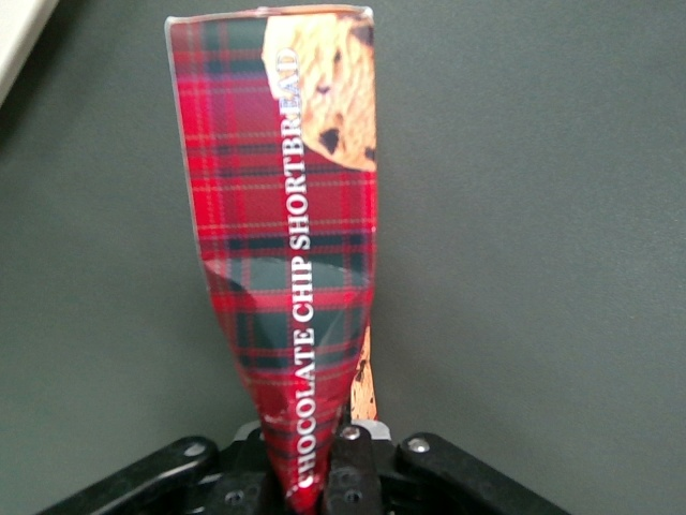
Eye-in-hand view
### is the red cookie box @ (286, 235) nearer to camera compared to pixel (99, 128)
Yes.

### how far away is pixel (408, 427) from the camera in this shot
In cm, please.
19.2

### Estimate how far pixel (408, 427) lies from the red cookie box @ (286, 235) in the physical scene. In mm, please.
142

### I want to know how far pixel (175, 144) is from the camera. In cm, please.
16.5

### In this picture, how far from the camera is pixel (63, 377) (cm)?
19.0

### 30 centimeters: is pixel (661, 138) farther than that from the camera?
No.

